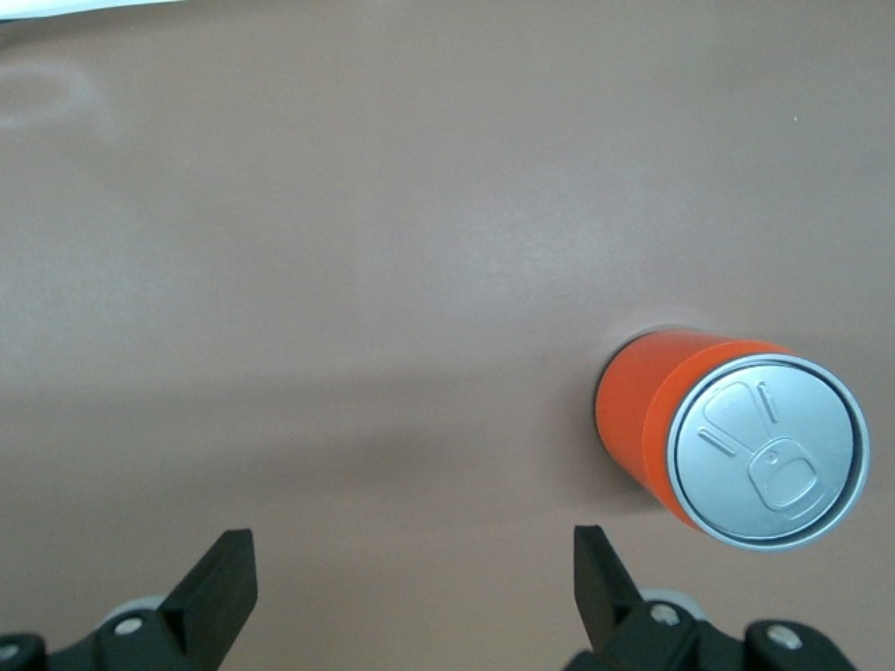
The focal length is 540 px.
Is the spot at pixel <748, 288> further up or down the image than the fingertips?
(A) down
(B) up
B

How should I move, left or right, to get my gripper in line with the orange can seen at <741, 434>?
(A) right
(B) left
A

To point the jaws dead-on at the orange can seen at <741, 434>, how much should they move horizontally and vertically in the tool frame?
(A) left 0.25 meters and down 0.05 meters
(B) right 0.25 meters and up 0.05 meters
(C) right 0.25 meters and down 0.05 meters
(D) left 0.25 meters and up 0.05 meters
C

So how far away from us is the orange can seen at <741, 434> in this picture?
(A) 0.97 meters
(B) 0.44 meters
B

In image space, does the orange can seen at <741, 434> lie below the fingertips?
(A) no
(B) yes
A

